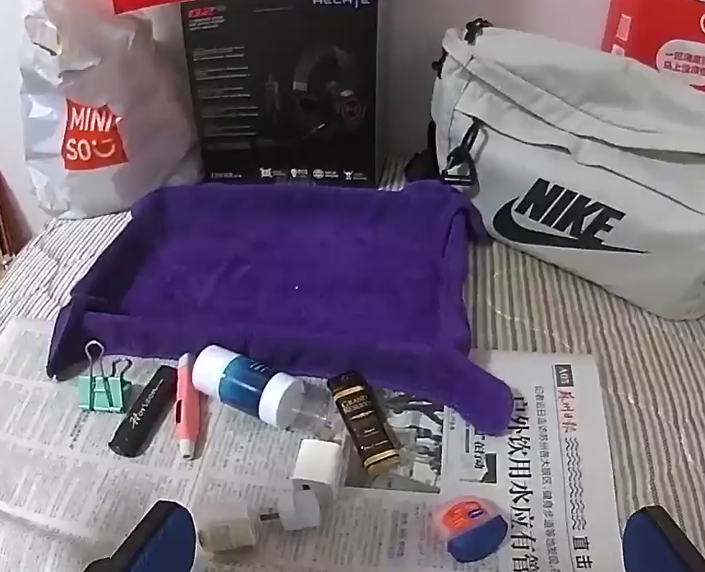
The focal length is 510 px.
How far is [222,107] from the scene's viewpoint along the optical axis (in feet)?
1.76

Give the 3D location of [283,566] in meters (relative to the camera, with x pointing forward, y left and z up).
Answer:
(0.254, 0.043, -0.157)

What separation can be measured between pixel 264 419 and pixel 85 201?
1.354ft

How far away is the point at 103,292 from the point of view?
0.43 m

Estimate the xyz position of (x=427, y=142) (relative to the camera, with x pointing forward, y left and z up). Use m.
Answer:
(0.613, -0.090, 0.182)

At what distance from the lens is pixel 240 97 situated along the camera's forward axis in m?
0.53

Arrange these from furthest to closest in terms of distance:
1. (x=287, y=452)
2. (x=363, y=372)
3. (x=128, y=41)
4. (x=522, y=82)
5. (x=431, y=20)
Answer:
(x=431, y=20) > (x=128, y=41) > (x=522, y=82) > (x=363, y=372) > (x=287, y=452)

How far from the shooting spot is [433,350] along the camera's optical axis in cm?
33.1

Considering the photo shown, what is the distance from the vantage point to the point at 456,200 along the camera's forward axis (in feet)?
1.52

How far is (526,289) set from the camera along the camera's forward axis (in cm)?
43.5

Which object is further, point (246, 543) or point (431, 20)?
point (431, 20)

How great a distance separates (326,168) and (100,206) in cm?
28.1

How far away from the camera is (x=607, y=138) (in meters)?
0.39

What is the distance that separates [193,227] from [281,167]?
125 millimetres

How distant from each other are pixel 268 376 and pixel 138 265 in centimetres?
23.6

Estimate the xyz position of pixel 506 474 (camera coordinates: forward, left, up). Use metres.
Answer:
(0.296, -0.098, -0.120)

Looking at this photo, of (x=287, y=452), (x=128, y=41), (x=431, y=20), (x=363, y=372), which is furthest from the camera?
(x=431, y=20)

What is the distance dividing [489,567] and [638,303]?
0.29 meters

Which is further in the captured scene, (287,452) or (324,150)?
(324,150)

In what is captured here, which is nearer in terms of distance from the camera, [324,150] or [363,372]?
[363,372]

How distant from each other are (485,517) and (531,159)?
0.30 m

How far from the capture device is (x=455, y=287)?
1.268 ft

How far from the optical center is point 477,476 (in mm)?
297
